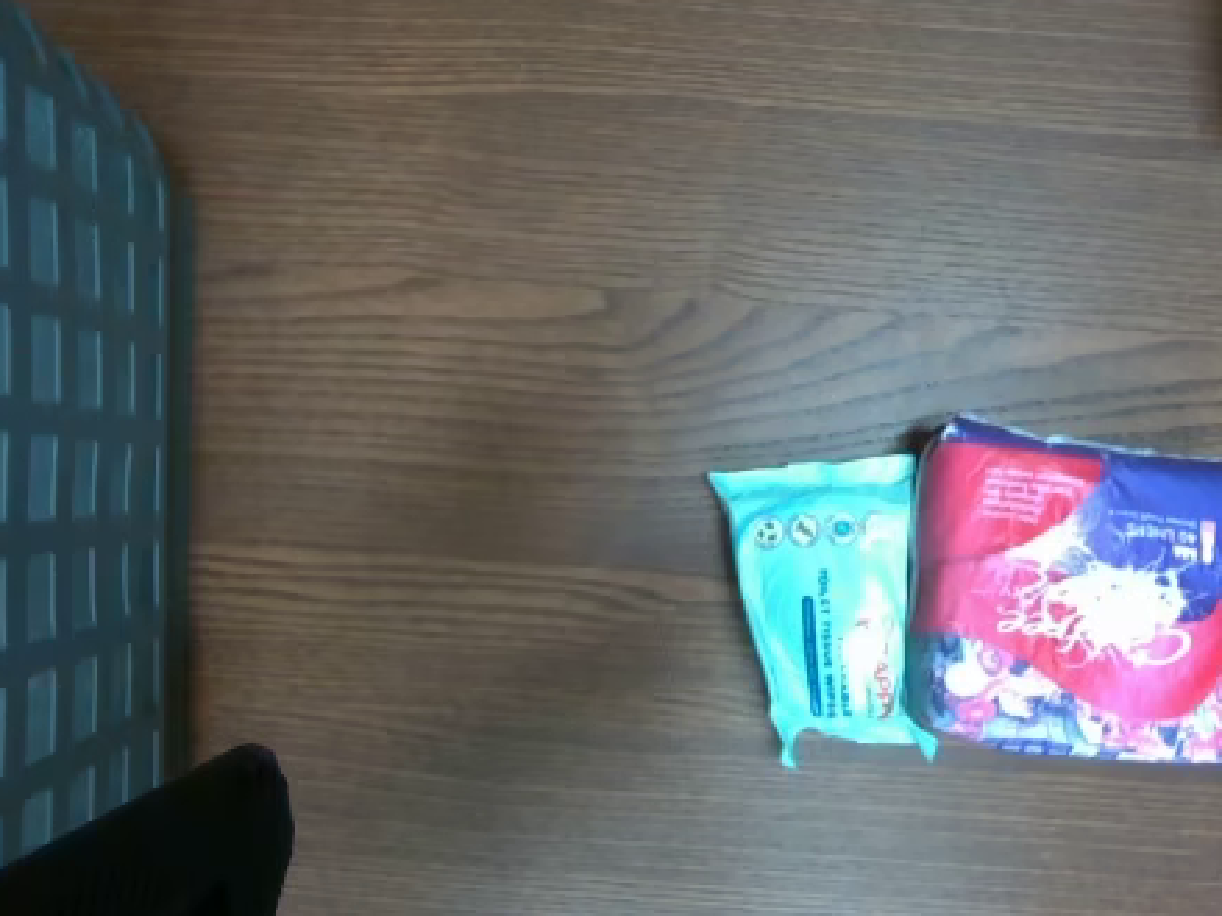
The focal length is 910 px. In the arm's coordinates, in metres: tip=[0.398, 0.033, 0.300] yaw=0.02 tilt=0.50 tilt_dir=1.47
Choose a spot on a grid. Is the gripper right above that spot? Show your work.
Grid: pixel (9, 182)
Spot straight below the gripper: (699, 581)
Error right in the image ~ -0.203 m
Error up in the image ~ 0.123 m
Image right, in the arm's axes = (cos(yaw), sin(yaw)) = (cos(0.02), sin(0.02)) = (1.000, 0.020)
Image up, in the arm's axes = (-sin(yaw), cos(yaw)) = (-0.020, 1.000)
Move = error right * image right + error up * image up = -0.203 * (1.000, 0.020) + 0.123 * (-0.020, 1.000) = (-0.205, 0.119) m
Goal = tip + move = (0.398, 0.033) + (-0.205, 0.119) = (0.193, 0.152) m
Distance to move = sqrt((-0.205)**2 + 0.119**2) = 0.237 m
Lined up (within 0.02 m)? 0.237 >= 0.02, so no
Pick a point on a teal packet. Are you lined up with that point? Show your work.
Teal packet: pixel (819, 516)
Spot straight below the gripper: (699, 581)
Error right in the image ~ 0.049 m
Error up in the image ~ 0.029 m
Image right, in the arm's axes = (cos(yaw), sin(yaw)) = (cos(0.02), sin(0.02)) = (1.000, 0.020)
Image up, in the arm's axes = (-sin(yaw), cos(yaw)) = (-0.020, 1.000)
Move = error right * image right + error up * image up = 0.049 * (1.000, 0.020) + 0.029 * (-0.020, 1.000) = (0.048, 0.030) m
Goal = tip + move = (0.398, 0.033) + (0.048, 0.030) = (0.446, 0.063) m
Distance to move = sqrt(0.048**2 + 0.030**2) = 0.057 m
Lined up (within 0.02 m)? 0.057 >= 0.02, so no
